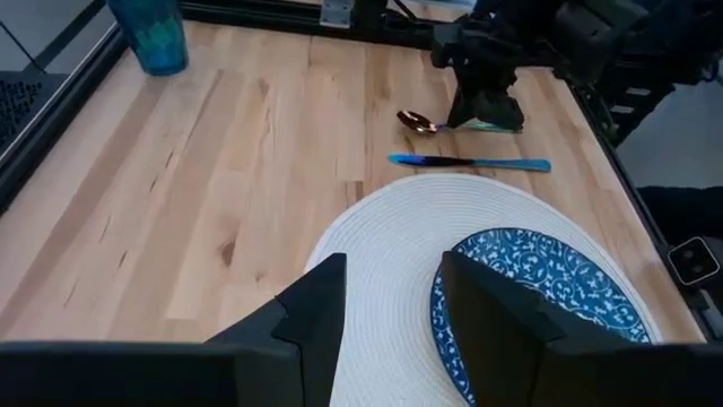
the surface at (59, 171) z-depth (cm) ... 39.6
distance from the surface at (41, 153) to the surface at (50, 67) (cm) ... 164.1
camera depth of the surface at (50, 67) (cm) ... 157.6
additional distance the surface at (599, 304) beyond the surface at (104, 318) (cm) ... 5.9
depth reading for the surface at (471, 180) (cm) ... 46.9
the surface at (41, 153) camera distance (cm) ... 40.2
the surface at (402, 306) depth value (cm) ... 35.5
